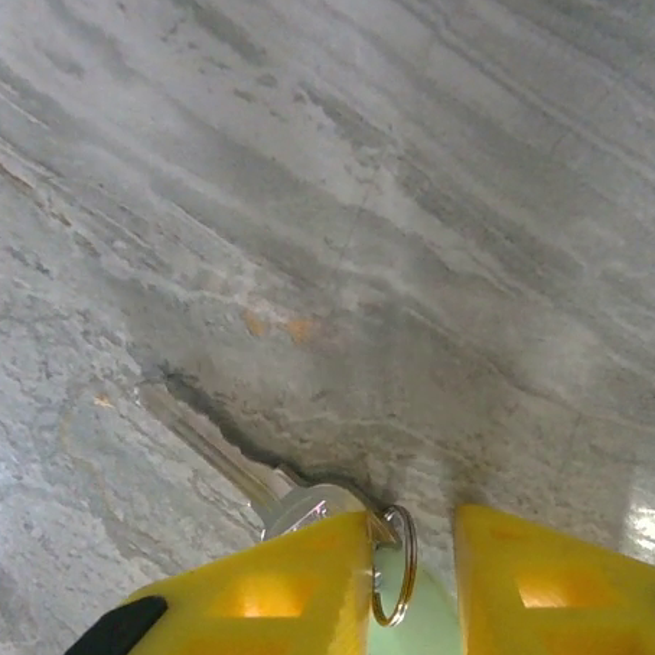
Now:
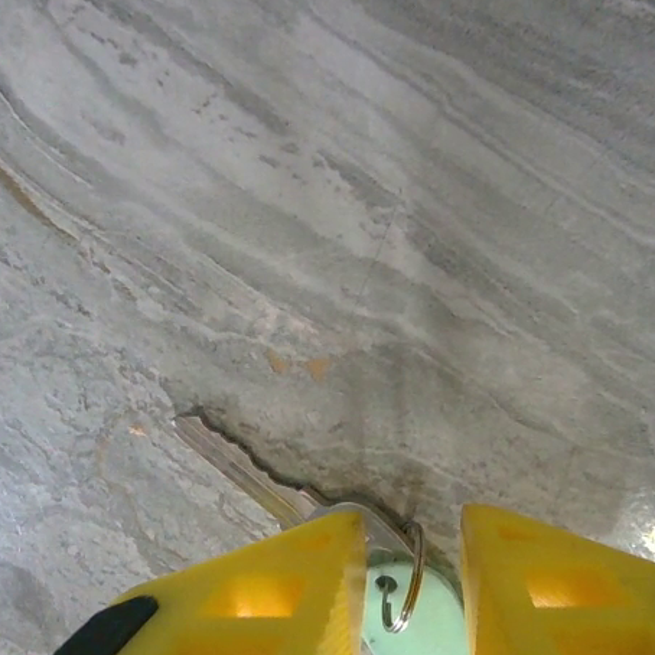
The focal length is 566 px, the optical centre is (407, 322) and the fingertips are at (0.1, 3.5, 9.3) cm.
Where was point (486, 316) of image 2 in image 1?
[485, 270]
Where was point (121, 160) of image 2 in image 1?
[81, 97]
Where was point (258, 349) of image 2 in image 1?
[234, 310]
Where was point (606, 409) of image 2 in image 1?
[615, 373]
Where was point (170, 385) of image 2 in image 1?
[138, 351]
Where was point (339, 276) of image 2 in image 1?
[322, 226]
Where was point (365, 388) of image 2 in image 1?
[351, 352]
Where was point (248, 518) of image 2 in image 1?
[224, 496]
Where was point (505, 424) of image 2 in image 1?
[504, 391]
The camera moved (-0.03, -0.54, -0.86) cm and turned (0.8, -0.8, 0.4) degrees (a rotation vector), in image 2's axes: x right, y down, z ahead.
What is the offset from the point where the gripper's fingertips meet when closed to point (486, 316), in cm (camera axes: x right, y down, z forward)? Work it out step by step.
Match in image 1: (485, 270)
Lens distortion: small
With the camera's turn undone = (485, 270) rotated by (-0.8, 0.8, -0.4) degrees = (493, 277)
Shift in y = 277 - 316 = -39 px
Pixels from centre = 277 - 322 = -45 px
Depth = (focal length · move down - pixels from centre · move ahead) / shift = (566 · (-0.54) - (-45) · (-0.86)) / (-39) = (-305.64 - 38.7) / (-39) = -344.34 / (-39) = 8.8 cm
Right of the camera = (x - centre x) · depth / focal length = (486 - 407) · 8.8 / 566 = 1.2 cm
Down from the camera = (y - centre y) · depth / focal length = (316 - 322) · 8.8 / 566 = -0.1 cm
From the fingertips = (right, down, depth) - fingertips = (1.2, -0.1, 8.8) - (0.1, 3.5, 9.3) = (1.1, -3.6, -0.5) cm
Between the fingers? no
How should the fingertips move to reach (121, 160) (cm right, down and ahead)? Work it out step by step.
Match in image 1: (81, 97)
Lens distortion: small
With the camera's turn undone = (81, 97) rotated by (-0.8, 0.8, -0.4) degrees = (92, 110)
Shift in y = 110 - 160 = -50 px
Pixels from centre = 110 - 322 = -212 px
Depth = (focal length · move down - pixels from centre · move ahead) / shift = (566 · (-0.54) - (-212) · (-0.86)) / (-50) = (-305.64 - 182.32) / (-50) = -487.96 / (-50) = 9.8 cm
Right of the camera = (x - centre x) · depth / focal length = (121 - 407) · 9.8 / 566 = -5.0 cm
Down from the camera = (y - centre y) · depth / focal length = (160 - 322) · 9.8 / 566 = -2.8 cm
From the fingertips = (right, down, depth) - fingertips = (-5.0, -2.8, 9.8) - (0.1, 3.5, 9.3) = (-5.1, -6.3, 0.5) cm
Between the fingers? no
